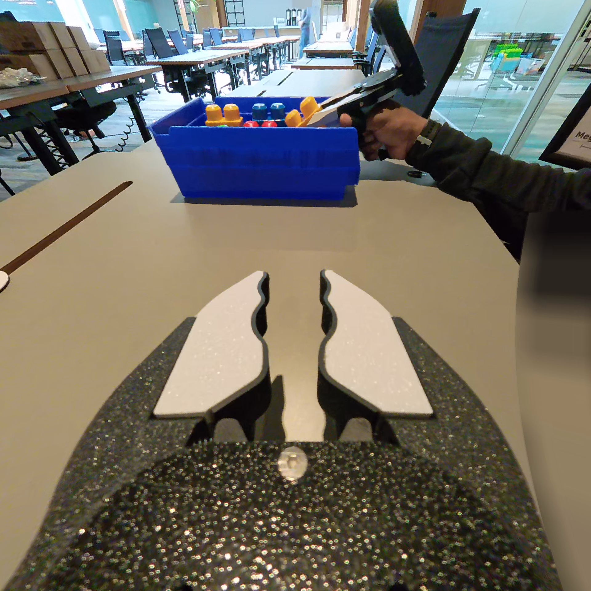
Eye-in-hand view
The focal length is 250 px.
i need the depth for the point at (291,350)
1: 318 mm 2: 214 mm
2
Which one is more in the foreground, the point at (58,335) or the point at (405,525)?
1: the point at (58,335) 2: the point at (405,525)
2
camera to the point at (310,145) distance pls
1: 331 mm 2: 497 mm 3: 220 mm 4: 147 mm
1
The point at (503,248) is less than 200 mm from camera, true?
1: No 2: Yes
1
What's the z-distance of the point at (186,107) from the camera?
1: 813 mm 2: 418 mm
2
